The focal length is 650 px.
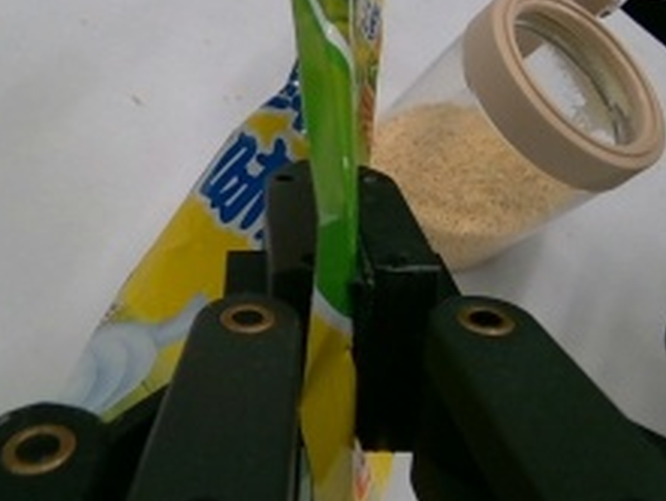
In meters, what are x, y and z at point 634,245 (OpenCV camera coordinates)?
(0.162, -0.003, 0.375)

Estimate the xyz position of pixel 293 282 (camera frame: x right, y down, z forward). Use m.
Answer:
(-0.005, 0.004, 0.088)

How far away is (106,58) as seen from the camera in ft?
0.811

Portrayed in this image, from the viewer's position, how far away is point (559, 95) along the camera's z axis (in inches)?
10.72

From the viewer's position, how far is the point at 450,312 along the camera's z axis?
79 millimetres

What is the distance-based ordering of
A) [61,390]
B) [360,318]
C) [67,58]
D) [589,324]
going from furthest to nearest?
[589,324], [67,58], [61,390], [360,318]

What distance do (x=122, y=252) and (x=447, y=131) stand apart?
0.125 meters

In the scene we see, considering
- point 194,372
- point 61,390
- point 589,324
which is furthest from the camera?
point 589,324

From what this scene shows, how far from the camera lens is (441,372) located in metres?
0.074

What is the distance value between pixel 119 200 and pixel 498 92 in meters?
0.135

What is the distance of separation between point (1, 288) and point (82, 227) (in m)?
0.034

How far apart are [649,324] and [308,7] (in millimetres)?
319

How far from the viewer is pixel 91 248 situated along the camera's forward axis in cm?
21.3

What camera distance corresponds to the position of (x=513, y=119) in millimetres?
220

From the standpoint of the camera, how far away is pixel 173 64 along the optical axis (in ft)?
0.863

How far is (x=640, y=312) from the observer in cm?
35.3

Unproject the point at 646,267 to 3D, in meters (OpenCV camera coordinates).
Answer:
(0.167, 0.008, 0.372)

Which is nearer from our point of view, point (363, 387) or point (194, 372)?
point (194, 372)

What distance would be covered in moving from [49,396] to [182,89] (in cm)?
13.4

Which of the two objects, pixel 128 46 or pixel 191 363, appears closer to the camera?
pixel 191 363

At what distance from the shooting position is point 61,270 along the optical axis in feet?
0.671

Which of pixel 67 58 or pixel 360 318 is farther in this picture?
pixel 67 58

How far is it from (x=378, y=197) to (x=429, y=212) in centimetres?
16.6
